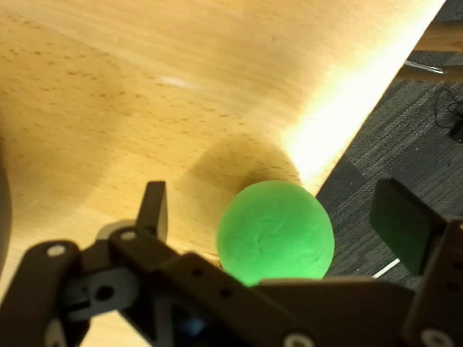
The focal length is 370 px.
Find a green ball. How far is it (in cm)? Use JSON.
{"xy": [275, 243], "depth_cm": 18.2}
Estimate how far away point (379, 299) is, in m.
0.09
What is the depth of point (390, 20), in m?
0.19
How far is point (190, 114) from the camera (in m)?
0.21
